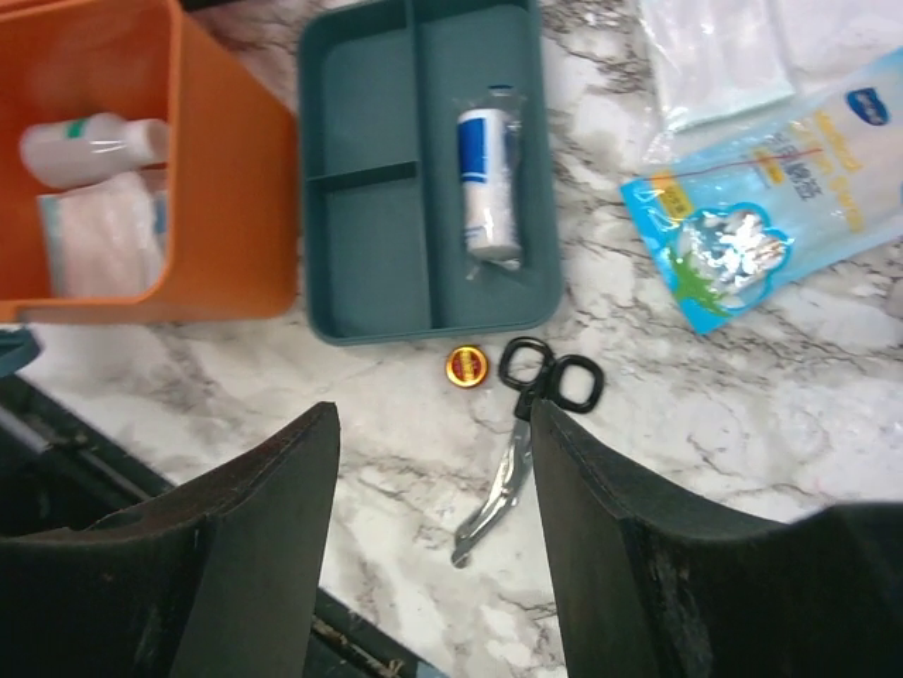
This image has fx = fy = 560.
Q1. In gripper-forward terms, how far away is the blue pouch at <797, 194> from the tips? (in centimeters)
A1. 16.2 cm

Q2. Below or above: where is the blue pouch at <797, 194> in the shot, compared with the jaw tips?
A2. above

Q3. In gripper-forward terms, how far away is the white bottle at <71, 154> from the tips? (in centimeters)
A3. 26.0 cm

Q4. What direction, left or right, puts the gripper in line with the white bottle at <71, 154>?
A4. left

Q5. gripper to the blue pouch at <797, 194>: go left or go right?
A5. right

